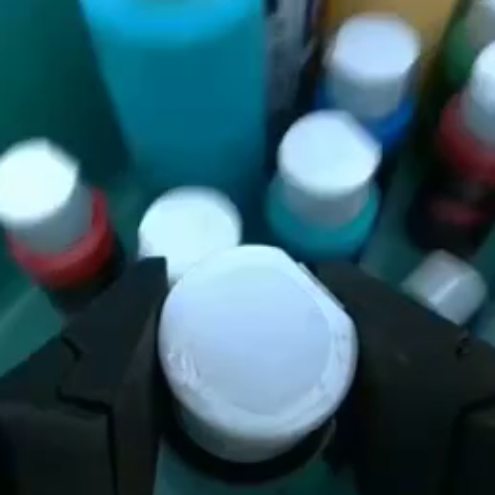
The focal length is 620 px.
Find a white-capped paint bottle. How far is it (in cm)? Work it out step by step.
Position in the image: (255, 350)
Endpoints: (189, 270), (312, 433)
Span in the image = sqrt((312 - 189)^2 + (433 - 270)^2) = 204 px
True span: about 2.7 cm
Depth = focal length * true span / span in the image = 620 * 2.7 / 204 = 8.2 cm
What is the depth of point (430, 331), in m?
0.07
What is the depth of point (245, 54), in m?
0.17
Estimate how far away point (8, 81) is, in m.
0.22
